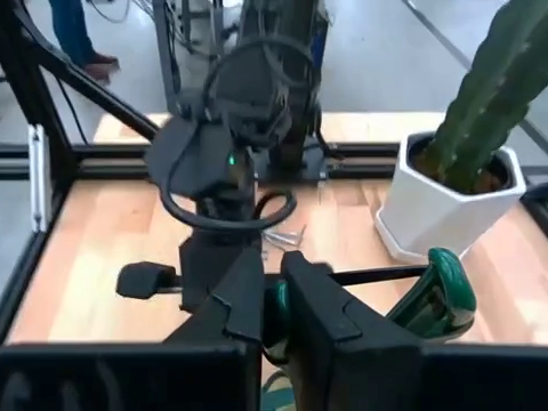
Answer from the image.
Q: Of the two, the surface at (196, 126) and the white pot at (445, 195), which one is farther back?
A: the white pot at (445, 195)
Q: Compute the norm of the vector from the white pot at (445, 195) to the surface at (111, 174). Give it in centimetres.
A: 48 cm
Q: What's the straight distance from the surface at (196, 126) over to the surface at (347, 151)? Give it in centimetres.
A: 41 cm
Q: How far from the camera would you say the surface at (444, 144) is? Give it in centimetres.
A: 43 cm
